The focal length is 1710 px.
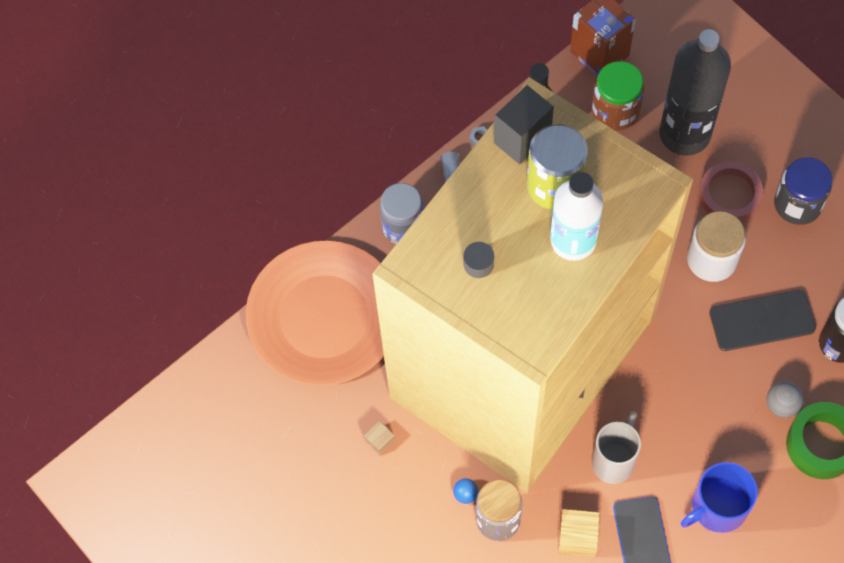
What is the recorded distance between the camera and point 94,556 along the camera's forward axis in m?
2.630

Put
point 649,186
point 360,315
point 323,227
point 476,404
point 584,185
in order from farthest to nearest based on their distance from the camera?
point 323,227, point 360,315, point 476,404, point 649,186, point 584,185

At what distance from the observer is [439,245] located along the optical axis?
2.249 meters

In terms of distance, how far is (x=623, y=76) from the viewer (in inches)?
110.44

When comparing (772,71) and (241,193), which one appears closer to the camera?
(772,71)

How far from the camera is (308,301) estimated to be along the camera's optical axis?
277.6 cm

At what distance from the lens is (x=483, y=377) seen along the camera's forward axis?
2.299 metres

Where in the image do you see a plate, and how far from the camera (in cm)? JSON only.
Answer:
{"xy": [316, 313], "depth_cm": 276.8}

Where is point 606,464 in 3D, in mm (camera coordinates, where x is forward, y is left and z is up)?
(2575, -277, -276)

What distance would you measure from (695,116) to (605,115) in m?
0.172

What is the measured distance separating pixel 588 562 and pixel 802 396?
1.383 ft

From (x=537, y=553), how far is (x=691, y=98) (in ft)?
2.453

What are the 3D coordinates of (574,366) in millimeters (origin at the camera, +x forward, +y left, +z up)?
(2357, -210, -117)

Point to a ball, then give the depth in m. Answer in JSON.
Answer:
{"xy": [465, 491], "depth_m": 2.613}

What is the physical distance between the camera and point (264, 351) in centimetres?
272.7

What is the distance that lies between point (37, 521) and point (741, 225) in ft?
4.955

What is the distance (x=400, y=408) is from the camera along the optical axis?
2707 millimetres

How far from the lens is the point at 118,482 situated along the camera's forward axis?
8.772ft

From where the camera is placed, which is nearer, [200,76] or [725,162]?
[725,162]
